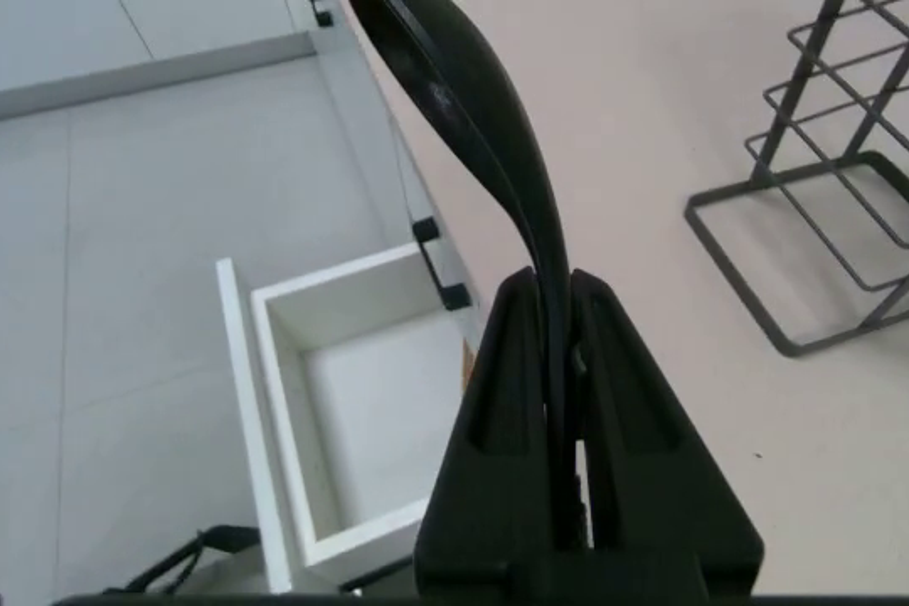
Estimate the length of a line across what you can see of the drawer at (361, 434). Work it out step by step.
Physical size ≈ 34.4 cm
Edges: (334, 267), (382, 565)
Apparent size = √((382 − 334)² + (565 − 267)²) = 302 px
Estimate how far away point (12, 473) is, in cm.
107.9
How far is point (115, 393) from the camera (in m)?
1.137
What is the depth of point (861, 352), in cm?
27.3
